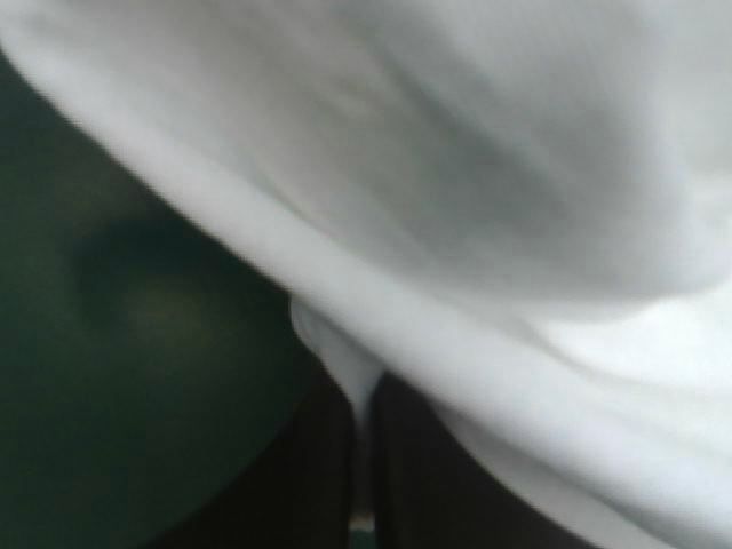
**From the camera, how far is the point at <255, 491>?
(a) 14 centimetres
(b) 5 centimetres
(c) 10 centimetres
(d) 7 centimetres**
d

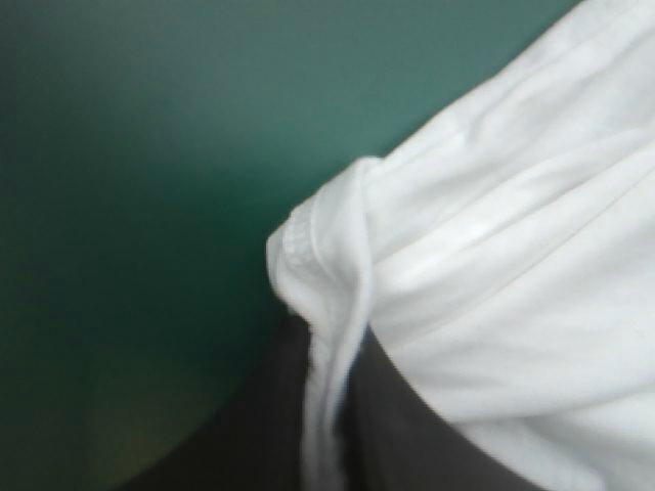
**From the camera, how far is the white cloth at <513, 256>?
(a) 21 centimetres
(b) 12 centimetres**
b

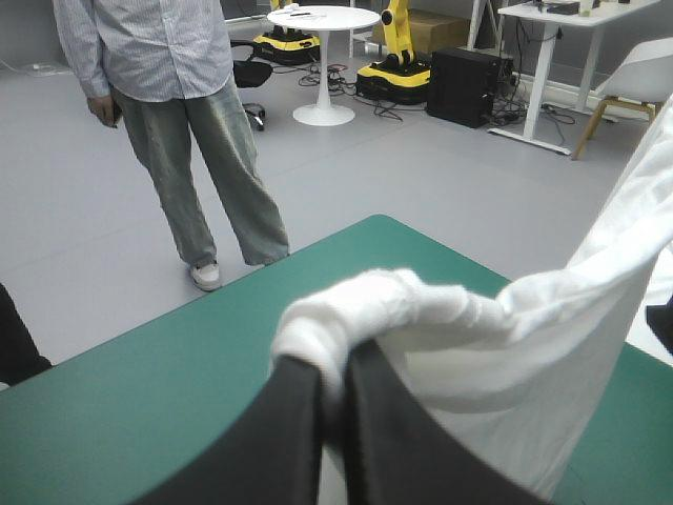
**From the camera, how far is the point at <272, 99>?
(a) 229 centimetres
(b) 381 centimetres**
b

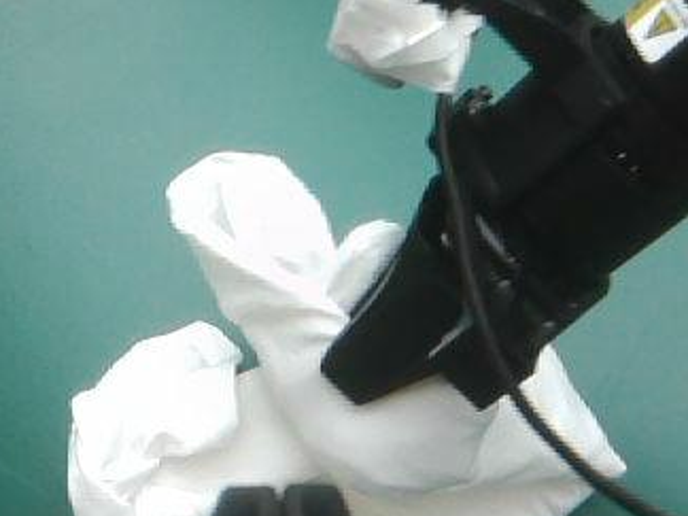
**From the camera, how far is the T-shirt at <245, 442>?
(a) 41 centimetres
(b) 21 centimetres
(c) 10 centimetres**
a

